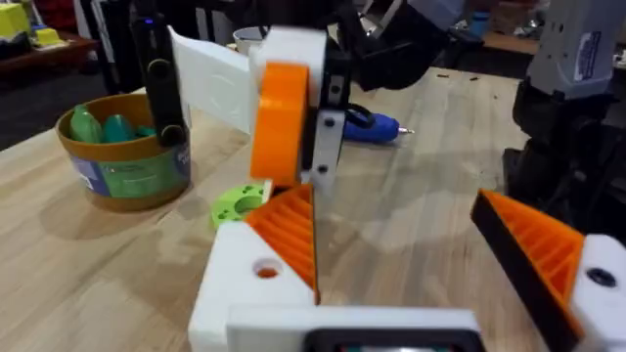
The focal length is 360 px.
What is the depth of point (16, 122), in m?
2.491
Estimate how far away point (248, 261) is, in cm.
13.8
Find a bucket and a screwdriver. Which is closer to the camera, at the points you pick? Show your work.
Bucket: pixel (133, 171), depth ≈ 38.7 cm
Screwdriver: pixel (385, 130), depth ≈ 55.0 cm
Comparison: 38.7 < 55.0
Closer: bucket
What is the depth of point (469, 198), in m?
0.466
